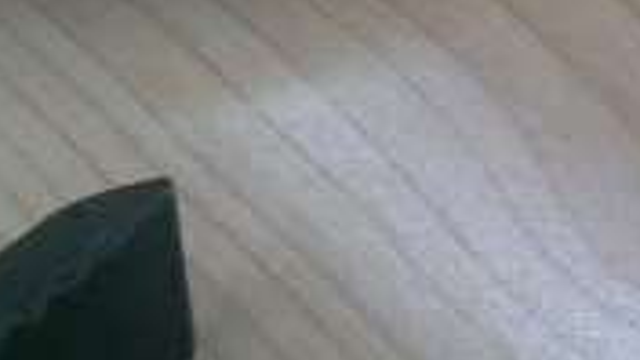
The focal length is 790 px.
what is distance of the spot at pixel (67,165) to the camera
Give it in meters.
=> 0.117 m.
Tell me the distance between the camera and the spot at pixel (547,340). Give it in meters.
=> Its depth is about 0.093 m.
What is the distance between the camera and the spot at pixel (420,100), in meters?
=> I'd say 0.111 m.
What's the straight distance from the spot at pixel (245,100) over to the spot at pixel (89,12), in meters?
=> Close to 0.030 m.
what depth is the spot at pixel (89,12) at
Give it in meters.
=> It's roughly 0.129 m from the lens.
What distance separates the spot at pixel (209,209) from the camera, in meters?
=> I'd estimate 0.110 m.
Guess how far the spot at pixel (245,100) is from the lens. Give it in meters.
=> Somewhere near 0.117 m.
